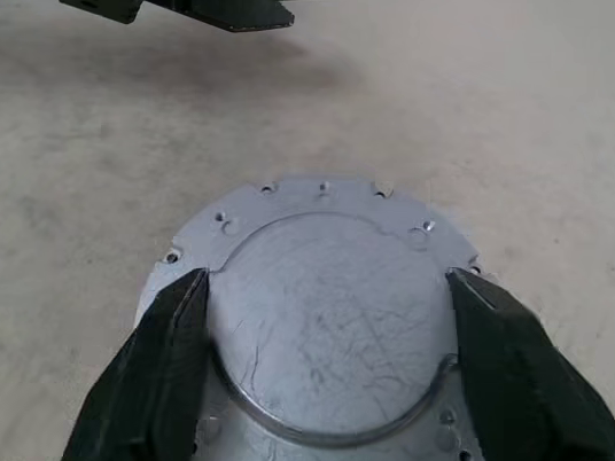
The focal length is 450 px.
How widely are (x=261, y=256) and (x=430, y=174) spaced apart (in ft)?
0.284

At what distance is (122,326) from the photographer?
0.388 ft

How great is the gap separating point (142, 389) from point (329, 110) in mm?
145

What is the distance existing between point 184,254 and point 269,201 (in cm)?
2.6

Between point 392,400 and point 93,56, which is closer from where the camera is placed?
point 392,400

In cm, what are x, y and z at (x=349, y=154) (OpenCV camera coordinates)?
(1.6, -2.9, 17.2)

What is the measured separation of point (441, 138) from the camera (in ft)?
0.601

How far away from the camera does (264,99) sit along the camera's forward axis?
0.611 ft

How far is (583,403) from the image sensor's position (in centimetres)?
6.9

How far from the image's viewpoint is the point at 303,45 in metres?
0.214

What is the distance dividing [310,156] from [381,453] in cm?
10.8

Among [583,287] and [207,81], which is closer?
[583,287]

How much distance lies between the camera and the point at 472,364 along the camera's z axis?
0.091 metres

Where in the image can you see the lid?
(318,322)

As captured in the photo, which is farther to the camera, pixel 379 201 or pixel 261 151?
pixel 261 151

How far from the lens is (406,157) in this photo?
0.174 metres

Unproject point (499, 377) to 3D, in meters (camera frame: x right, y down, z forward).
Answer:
(0.033, 0.025, 0.080)

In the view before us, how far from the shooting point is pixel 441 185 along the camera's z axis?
0.546 feet
